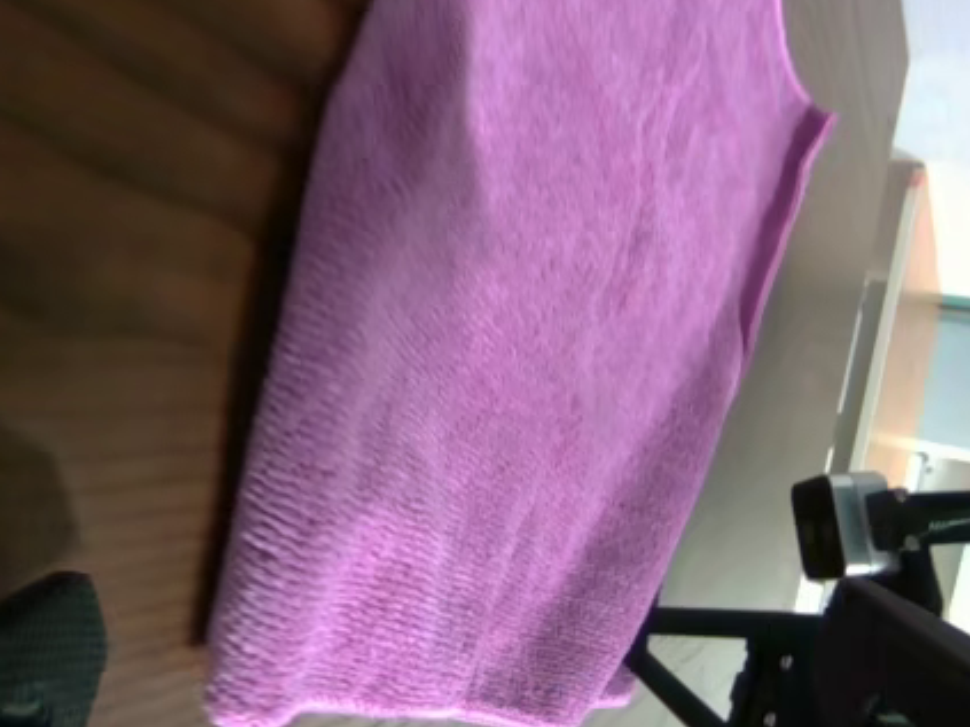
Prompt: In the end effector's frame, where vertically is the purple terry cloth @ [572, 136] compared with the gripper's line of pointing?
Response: Up 37 millimeters.

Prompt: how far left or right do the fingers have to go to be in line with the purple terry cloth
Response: Right 32 millimeters.

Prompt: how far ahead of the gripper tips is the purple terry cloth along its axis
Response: Roughly 132 millimeters.

